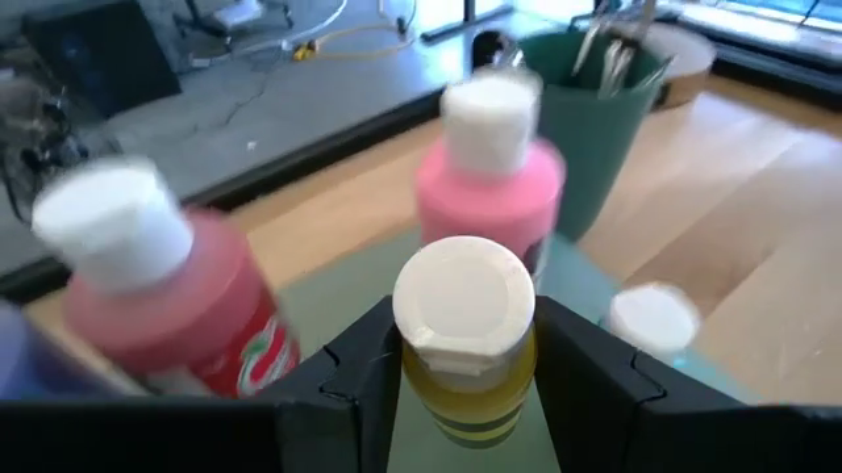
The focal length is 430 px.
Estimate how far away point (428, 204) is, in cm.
13.7
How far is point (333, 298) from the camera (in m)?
0.20
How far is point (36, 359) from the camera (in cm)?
11.0
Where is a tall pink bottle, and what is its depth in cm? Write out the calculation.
Position in the image: (490, 178)
Opposite edges: (432, 150), (562, 184)
Size in the image = sqrt((562 - 432)**2 + (184 - 150)**2) = 134 px
Real size ~ 4.4 cm
Depth = focal length * real size / size in the image = 430 * 4.4 / 134 = 14.1 cm
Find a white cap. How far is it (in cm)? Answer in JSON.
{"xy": [109, 222], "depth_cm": 9.7}
